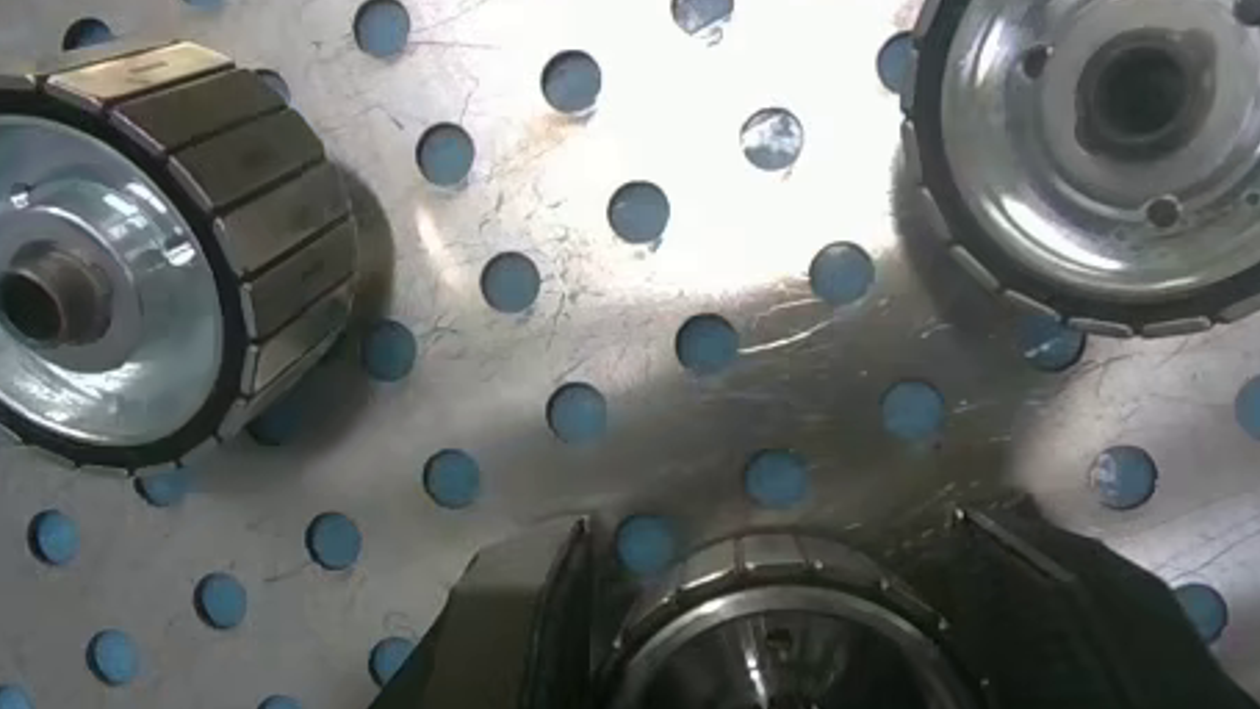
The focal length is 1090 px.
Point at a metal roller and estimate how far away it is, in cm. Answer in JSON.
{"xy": [117, 253], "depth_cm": 9.8}
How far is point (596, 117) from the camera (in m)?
0.111
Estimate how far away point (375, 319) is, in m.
0.116
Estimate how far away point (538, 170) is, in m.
0.112
